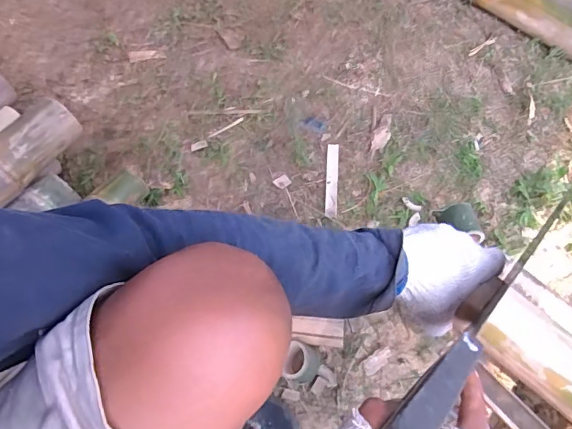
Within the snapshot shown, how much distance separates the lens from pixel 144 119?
37.96 inches

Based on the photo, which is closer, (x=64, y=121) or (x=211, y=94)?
(x=64, y=121)

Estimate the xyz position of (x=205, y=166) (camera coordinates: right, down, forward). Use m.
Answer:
(-0.147, -0.088, 0.900)

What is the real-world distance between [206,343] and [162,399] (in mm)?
37

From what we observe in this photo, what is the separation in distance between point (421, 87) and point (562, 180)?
0.34 meters

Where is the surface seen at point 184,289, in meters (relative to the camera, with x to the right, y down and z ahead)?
(-0.053, 0.039, 0.257)

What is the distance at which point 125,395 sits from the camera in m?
0.25

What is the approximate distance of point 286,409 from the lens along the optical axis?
694 millimetres

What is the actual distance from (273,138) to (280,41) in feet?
0.92

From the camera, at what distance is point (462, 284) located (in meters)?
0.47

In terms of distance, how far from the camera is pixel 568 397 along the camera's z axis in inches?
17.88

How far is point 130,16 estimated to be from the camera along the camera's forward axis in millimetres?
1140

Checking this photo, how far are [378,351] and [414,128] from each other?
0.46 metres

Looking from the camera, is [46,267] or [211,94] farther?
[211,94]

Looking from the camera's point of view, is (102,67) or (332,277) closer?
(332,277)

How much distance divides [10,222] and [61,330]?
0.212ft

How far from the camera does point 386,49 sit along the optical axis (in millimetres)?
1061

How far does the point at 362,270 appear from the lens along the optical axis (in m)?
0.42

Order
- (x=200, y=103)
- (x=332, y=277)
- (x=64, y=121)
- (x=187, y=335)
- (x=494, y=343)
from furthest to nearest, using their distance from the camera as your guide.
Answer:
(x=200, y=103), (x=64, y=121), (x=494, y=343), (x=332, y=277), (x=187, y=335)

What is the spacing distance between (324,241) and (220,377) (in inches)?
7.68

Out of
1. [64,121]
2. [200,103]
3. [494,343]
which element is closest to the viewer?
[494,343]

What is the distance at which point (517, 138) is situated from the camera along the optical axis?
93.4 centimetres

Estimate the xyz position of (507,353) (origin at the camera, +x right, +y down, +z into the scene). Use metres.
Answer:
(0.222, 0.139, 0.475)
